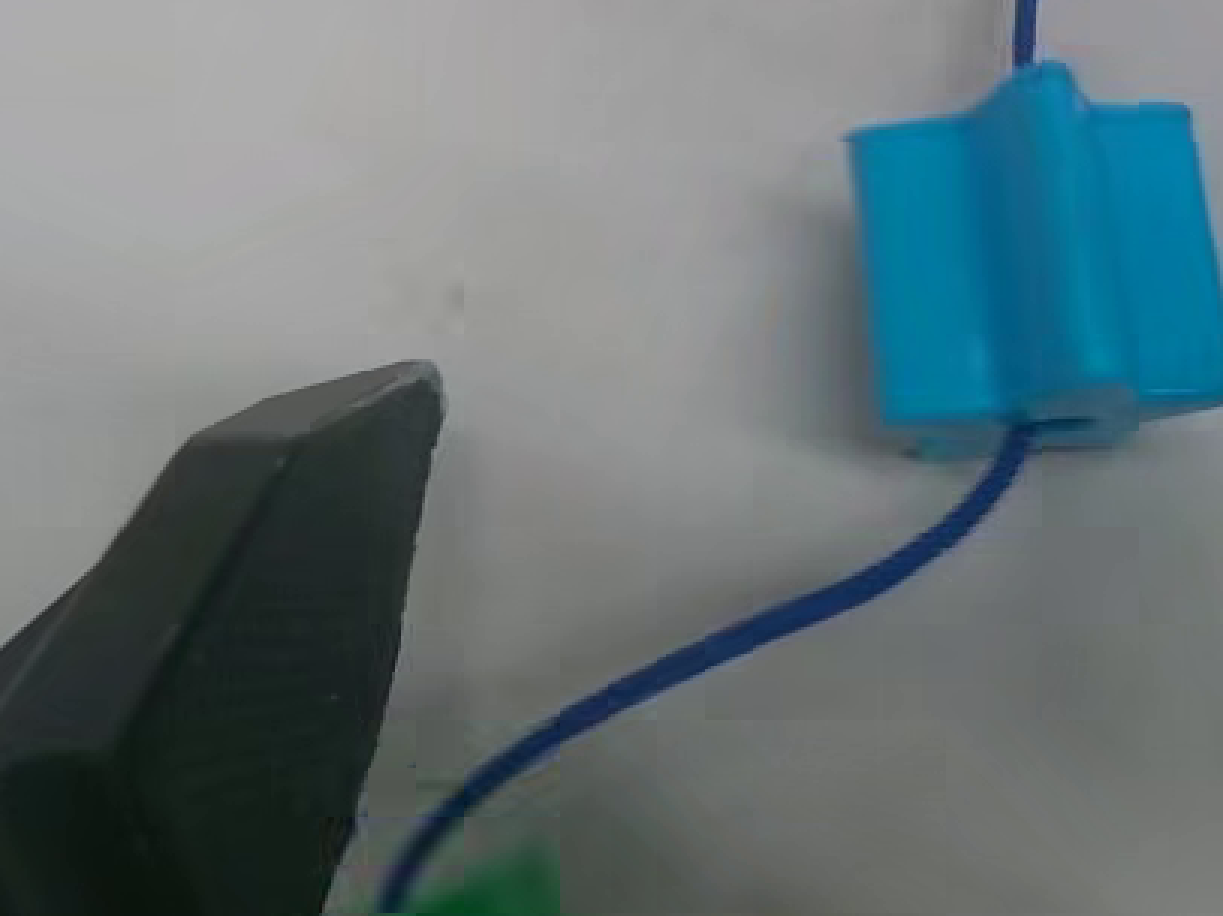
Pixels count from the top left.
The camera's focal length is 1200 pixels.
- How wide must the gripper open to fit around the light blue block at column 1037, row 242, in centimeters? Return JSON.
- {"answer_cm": 3.0}
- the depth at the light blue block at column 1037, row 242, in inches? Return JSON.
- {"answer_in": 3.8}
